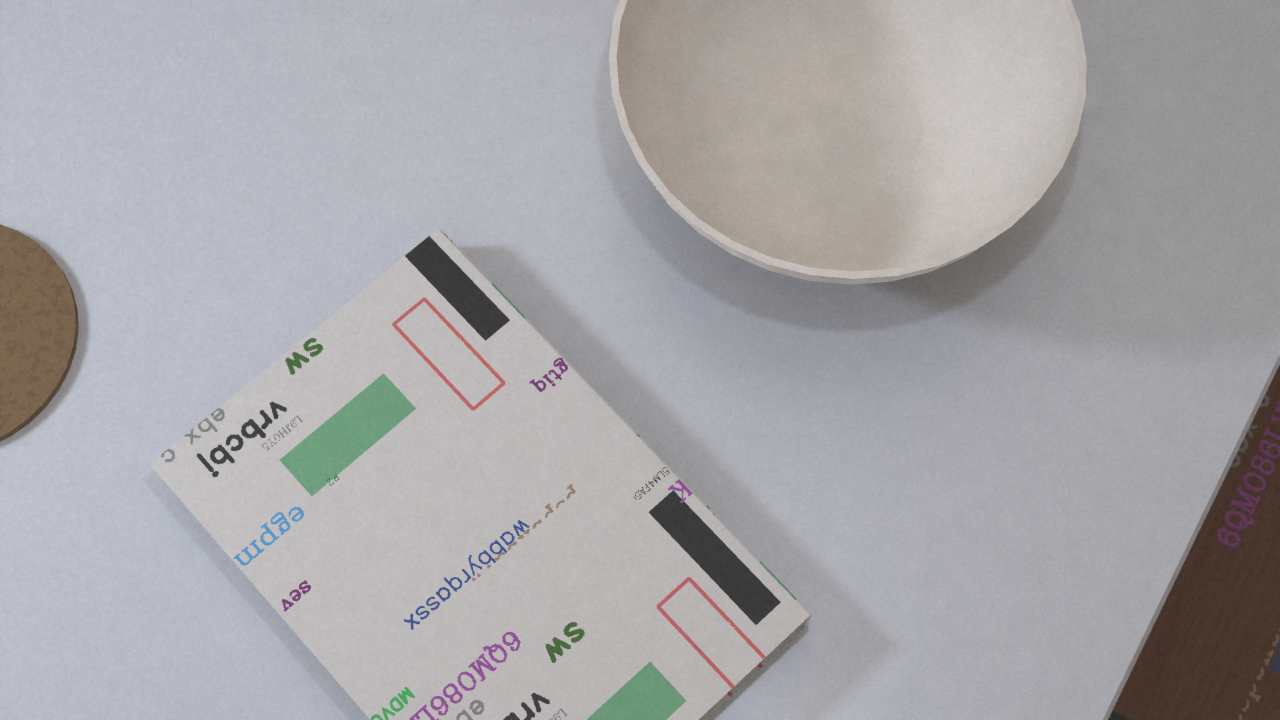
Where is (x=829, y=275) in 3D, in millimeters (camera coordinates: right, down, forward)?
(70, -31, 693)

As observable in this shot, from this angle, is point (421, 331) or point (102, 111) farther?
point (102, 111)

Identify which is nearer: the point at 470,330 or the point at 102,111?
the point at 470,330

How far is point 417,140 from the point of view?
786 mm

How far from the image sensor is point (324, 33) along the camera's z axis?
2.636ft

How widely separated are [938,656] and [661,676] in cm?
10.8

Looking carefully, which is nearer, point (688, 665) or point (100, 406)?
point (688, 665)

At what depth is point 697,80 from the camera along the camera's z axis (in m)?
0.779

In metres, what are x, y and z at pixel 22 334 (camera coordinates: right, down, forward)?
(-0.249, -0.010, 0.753)

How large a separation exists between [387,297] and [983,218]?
0.780 ft

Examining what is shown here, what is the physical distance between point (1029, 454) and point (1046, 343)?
4.8cm

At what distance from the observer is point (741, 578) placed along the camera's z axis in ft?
2.301

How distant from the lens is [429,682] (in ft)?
2.259

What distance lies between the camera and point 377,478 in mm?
715

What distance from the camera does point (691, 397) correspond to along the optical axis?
746mm

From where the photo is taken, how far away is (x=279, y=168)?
78.2cm

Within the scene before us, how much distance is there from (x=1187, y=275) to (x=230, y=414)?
1.275 feet
